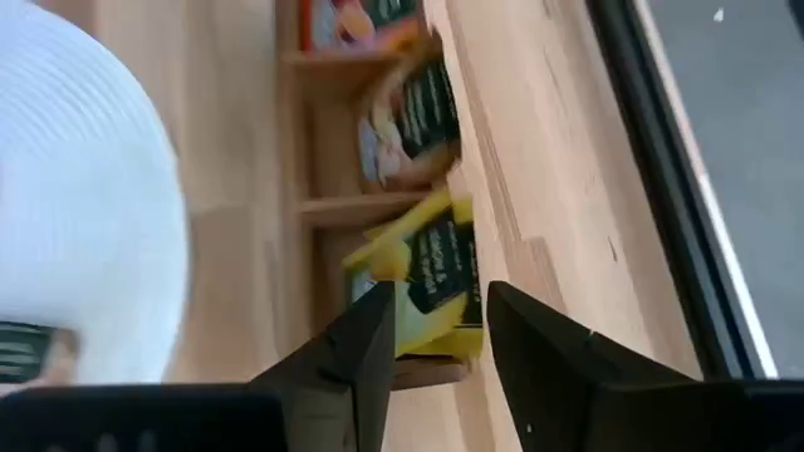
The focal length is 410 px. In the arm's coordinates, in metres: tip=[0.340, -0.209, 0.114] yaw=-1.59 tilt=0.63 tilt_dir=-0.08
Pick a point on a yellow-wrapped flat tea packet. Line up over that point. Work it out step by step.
Yellow-wrapped flat tea packet: pixel (432, 271)
Spot straight below the gripper: (430, 310)
Offset right in the image ≈ 0.002 m
Offset up in the image ≈ 0.016 m
Image right, in the arm's axes = (cos(yaw), sin(yaw)) = (cos(-1.59), sin(-1.59)) = (-0.019, -1.000)
Image up, in the arm's axes = (-sin(yaw), cos(yaw)) = (1.000, -0.019)
Move = offset right * image right + offset up * image up = 0.002 * (-0.019, -1.000) + 0.016 * (1.000, -0.019) = (0.016, -0.002) m
Goal = tip + move = (0.340, -0.209) + (0.016, -0.002) = (0.356, -0.211) m
Length of the move = sqrt(0.016^2 + (-0.002)^2) = 0.016 m
Already lined up (within 0.02 m)? 0.016 < 0.02, so yes
